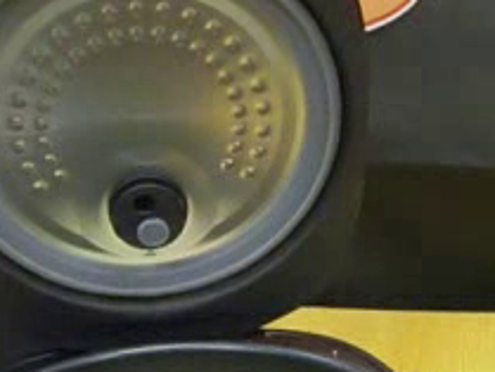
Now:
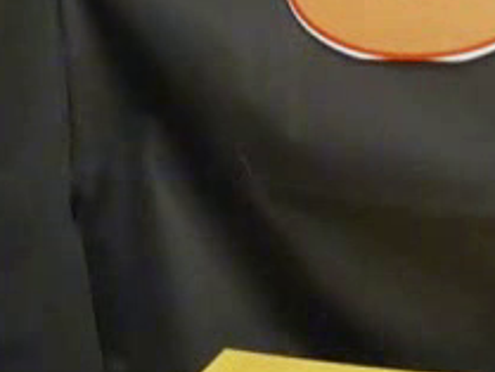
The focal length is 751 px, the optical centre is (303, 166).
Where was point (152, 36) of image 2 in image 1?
hidden
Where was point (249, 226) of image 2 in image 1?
hidden
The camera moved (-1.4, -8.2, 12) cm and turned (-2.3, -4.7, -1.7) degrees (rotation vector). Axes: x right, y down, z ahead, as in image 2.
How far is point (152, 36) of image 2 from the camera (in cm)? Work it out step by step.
Match in image 1: hidden, so can't triangulate
Estimated depth ≈ 78.7 cm
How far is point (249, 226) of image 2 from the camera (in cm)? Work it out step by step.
Match in image 1: hidden, so can't triangulate
Estimated depth ≈ 79.3 cm
